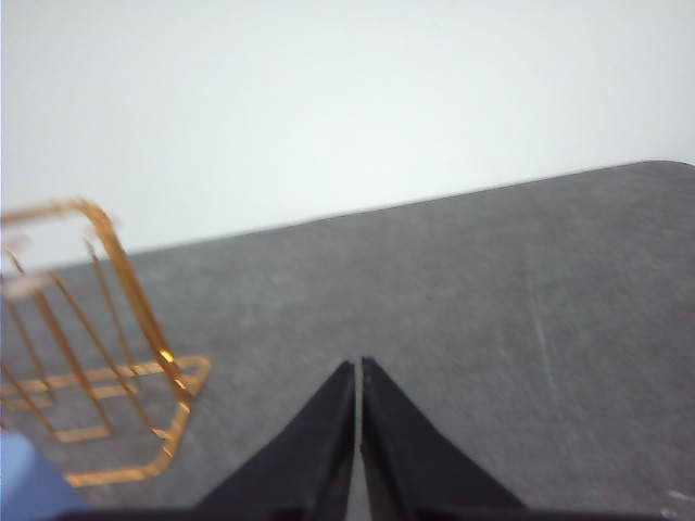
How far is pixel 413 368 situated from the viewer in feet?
1.23

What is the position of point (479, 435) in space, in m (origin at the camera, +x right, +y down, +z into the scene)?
(0.076, 0.109, 0.305)

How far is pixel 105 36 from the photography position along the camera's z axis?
0.64m

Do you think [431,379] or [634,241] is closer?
[431,379]

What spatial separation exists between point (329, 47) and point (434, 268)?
32.7 cm

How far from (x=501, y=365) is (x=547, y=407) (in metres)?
0.05

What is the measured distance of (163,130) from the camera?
0.69m

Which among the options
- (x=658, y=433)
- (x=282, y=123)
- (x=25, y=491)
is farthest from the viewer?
(x=282, y=123)

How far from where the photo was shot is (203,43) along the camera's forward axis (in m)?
0.64

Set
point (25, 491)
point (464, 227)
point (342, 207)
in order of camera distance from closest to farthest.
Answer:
point (25, 491) < point (464, 227) < point (342, 207)

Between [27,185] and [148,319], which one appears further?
[27,185]

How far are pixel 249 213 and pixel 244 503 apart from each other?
69.8 centimetres

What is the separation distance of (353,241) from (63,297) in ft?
1.26

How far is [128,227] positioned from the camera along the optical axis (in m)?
0.76

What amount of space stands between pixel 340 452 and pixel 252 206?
26.58 inches

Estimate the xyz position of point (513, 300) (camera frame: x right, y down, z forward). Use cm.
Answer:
(13.8, 3.6, 43.5)

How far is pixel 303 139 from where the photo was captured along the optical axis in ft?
2.27

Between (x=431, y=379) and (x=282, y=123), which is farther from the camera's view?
(x=282, y=123)

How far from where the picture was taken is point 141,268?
690mm

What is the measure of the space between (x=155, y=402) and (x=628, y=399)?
13.53 inches

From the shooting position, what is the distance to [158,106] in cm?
67.3

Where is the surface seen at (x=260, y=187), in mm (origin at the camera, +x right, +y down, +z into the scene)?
(-143, -106, 724)

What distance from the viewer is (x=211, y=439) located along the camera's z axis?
34.7 cm
